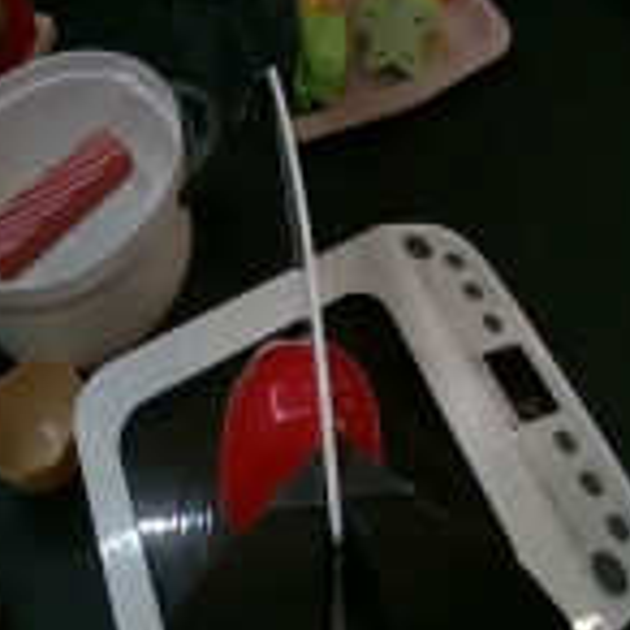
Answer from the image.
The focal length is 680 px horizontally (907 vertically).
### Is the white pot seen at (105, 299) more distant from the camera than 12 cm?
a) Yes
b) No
a

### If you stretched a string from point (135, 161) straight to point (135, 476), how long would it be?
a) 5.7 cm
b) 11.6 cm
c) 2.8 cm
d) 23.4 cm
b

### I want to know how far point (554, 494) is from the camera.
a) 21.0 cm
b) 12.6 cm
a

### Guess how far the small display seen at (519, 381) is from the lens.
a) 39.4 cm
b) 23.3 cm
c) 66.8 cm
b

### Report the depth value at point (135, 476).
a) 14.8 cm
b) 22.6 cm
b

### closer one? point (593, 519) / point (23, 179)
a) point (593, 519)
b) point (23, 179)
a

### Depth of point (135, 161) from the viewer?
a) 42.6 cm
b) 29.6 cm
b

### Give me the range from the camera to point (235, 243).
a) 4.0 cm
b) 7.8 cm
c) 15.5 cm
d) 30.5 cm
d

